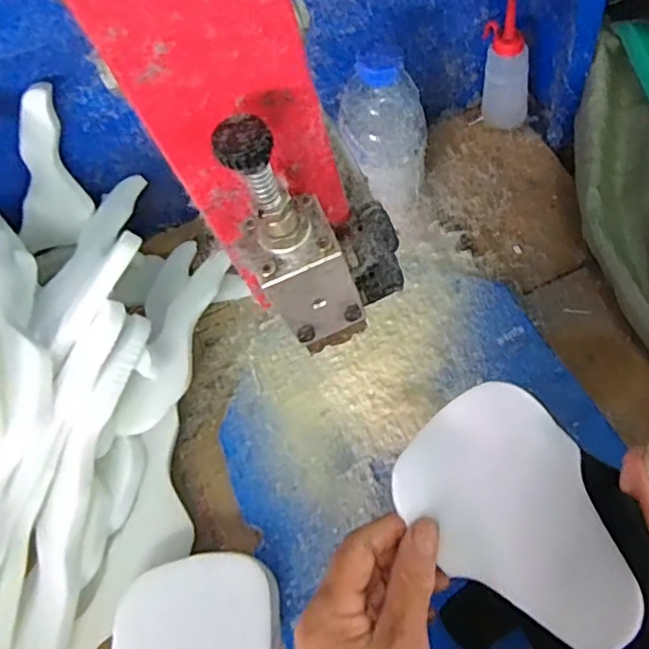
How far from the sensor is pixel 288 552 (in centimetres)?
49.5

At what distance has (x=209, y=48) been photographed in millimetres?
176

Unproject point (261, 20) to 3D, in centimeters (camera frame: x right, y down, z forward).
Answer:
(-1.9, -9.4, 17.3)

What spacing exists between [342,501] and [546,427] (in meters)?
0.219

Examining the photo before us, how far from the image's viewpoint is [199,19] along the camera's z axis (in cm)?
16.7

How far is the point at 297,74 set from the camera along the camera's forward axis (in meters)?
0.195

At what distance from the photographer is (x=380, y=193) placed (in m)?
0.582

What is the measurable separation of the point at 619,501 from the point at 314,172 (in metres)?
0.241

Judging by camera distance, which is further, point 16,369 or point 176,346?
point 176,346

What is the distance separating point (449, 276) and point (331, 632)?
0.346 m

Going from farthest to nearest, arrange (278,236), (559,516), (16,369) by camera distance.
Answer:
(16,369) → (559,516) → (278,236)

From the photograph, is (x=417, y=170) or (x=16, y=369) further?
(x=417, y=170)

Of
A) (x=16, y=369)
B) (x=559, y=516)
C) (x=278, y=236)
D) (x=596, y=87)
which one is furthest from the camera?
(x=596, y=87)

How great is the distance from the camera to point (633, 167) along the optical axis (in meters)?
0.490

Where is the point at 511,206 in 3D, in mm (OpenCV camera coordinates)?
(200, -125, 587)

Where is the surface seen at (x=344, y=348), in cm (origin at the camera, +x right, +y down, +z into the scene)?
(2.2, 1.9, 55.0)

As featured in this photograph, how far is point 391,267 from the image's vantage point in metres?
0.292

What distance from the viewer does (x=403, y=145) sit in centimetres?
52.6

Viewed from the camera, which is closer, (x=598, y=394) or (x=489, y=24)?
(x=598, y=394)

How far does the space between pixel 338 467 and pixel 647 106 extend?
1.412 ft

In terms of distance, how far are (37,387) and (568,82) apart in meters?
0.528

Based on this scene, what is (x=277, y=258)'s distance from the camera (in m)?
0.235

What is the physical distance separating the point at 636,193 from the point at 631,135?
64mm
